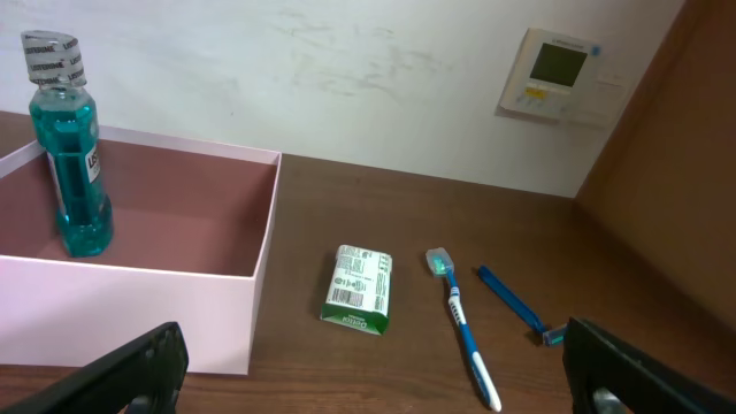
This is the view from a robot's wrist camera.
### Find how much deeper the spot at pixel (380, 159) is than the spot at pixel (280, 219) in this image.
Something like 19.5 cm.

### Camera-to-spot at pixel (542, 384) range?
Around 31.5 cm.

### Now find how far the spot at pixel (521, 35) is from the spot at pixel (169, 138).
The distance is about 50.8 cm.

### Tell me the distance between the spot at pixel (395, 107) and the spot at pixel (542, 384).
~43.1 cm

### I'd like to know the distance between the spot at pixel (435, 250) and the spot at pixel (280, 219).
Looks like 18.7 cm.

